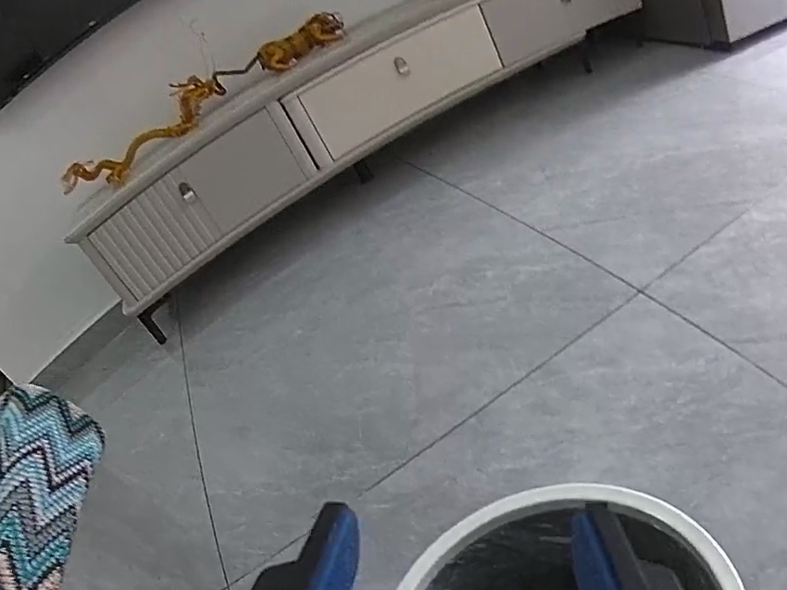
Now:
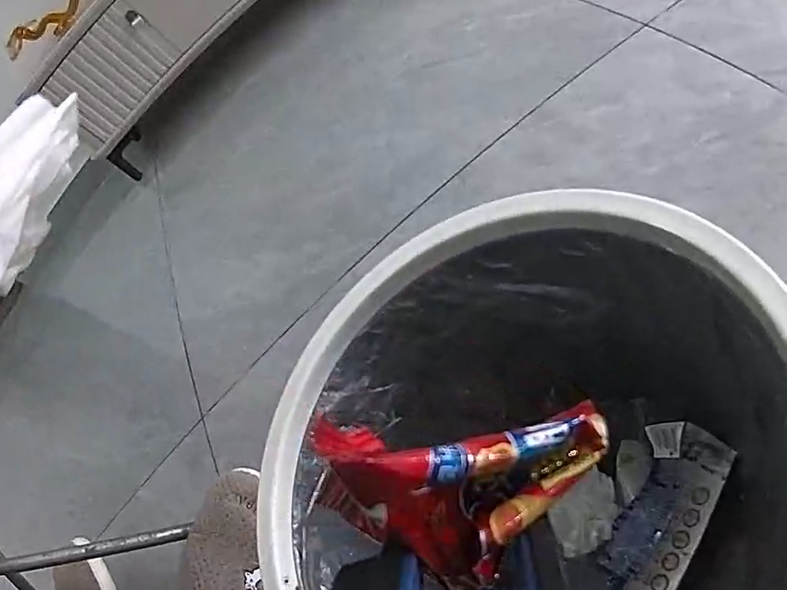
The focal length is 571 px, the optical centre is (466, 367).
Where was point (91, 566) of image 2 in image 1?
out of view
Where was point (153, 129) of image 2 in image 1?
[182, 297]
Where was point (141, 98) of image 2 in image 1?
[179, 268]
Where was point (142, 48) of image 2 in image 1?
[188, 221]
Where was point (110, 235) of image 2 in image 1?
[130, 390]
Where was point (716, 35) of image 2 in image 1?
[696, 305]
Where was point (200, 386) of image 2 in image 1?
[225, 558]
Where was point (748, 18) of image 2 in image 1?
[725, 288]
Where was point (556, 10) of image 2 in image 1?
[566, 268]
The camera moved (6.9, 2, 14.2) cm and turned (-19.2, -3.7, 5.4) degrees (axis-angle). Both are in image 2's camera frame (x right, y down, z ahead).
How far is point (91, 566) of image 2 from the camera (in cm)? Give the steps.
Match in image 1: out of view, so can't triangulate
Depth ≈ 61.6 cm
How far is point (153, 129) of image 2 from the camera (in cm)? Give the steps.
Match in image 1: (182, 297)
Lens distortion: too large to triangulate
Depth ≈ 131.8 cm
